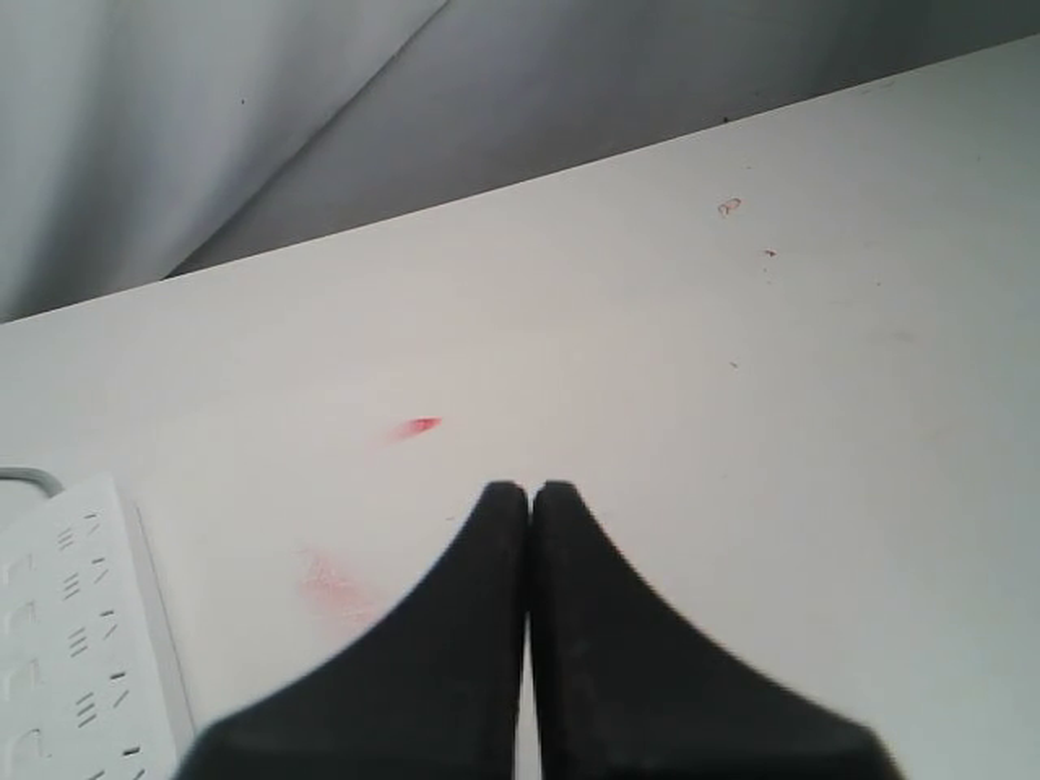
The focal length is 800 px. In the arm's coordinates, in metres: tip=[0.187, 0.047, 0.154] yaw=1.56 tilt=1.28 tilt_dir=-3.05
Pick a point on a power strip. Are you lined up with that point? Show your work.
Power strip: pixel (91, 691)
Going straight down, the gripper lands: below the picture
Offset right in the picture ≈ -0.234 m
Offset up in the picture ≈ 0.099 m
Picture right, in the arm's axes = (cos(yaw), sin(yaw)) = (cos(1.56), sin(1.56)) = (0.011, 1.000)
Picture up, in the arm's axes = (-sin(yaw), cos(yaw)) = (-1.000, 0.011)
Move = offset right · picture right + offset up · picture up = -0.234 · (0.011, 1.000) + 0.099 · (-1.000, 0.011) = (-0.102, -0.233) m
Goal = tip + move = (0.187, 0.047) + (-0.102, -0.233) = (0.085, -0.186) m
Length of the move = √((-0.102)² + (-0.233)²) = 0.254 m
Lined up (within 0.02 m)? 0.254 ≥ 0.02, so no
